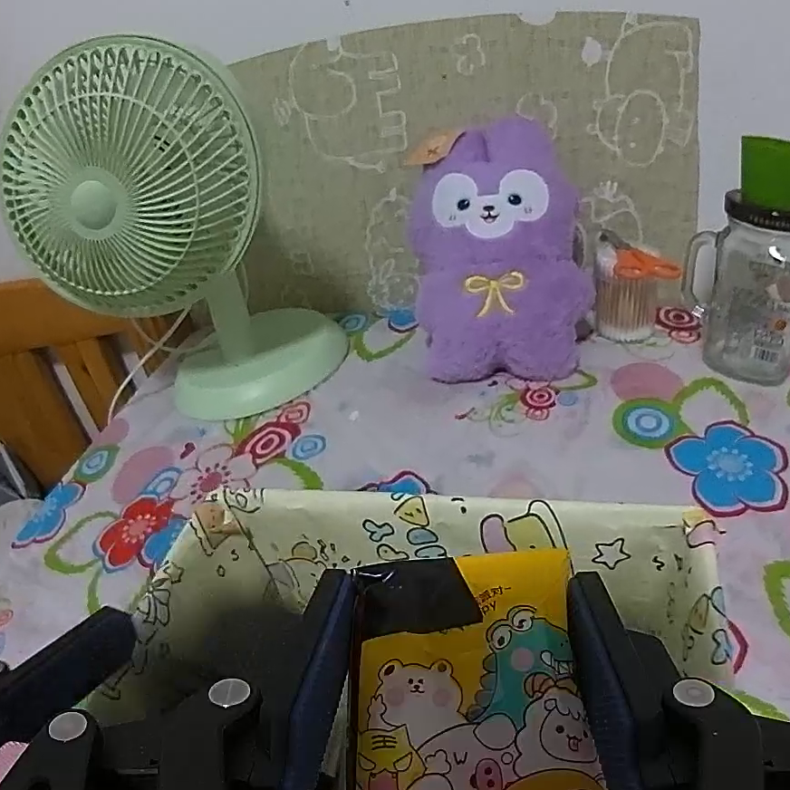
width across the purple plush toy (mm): 120
